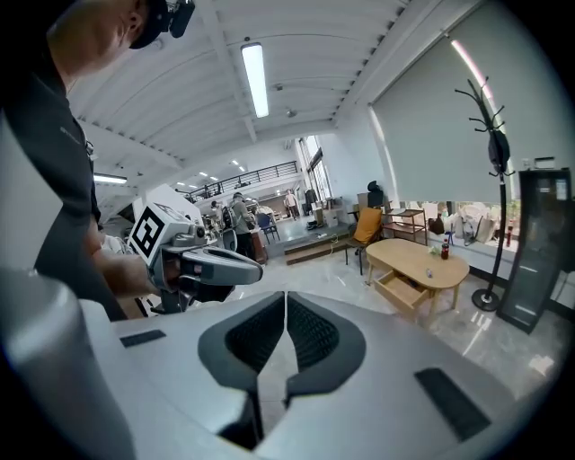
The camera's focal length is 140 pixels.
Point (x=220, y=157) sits 9.2 ft from the camera.
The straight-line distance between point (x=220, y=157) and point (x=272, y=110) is 5.2 ft.
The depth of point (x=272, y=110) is 6.8 ft.
